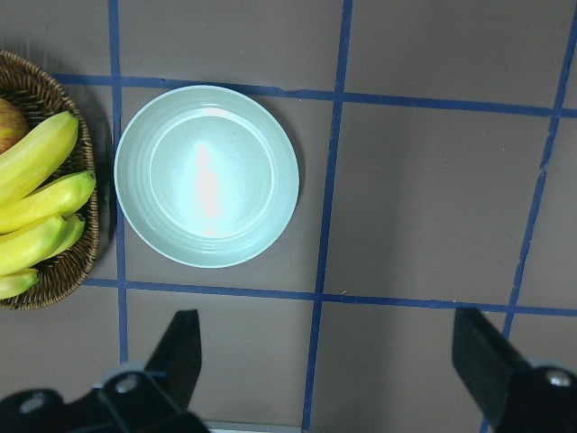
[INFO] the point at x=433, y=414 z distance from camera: 22.1 in
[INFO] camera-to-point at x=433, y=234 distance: 19.5 in
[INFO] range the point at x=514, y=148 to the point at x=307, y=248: 10.1 in
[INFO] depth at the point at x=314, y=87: 17.8 in
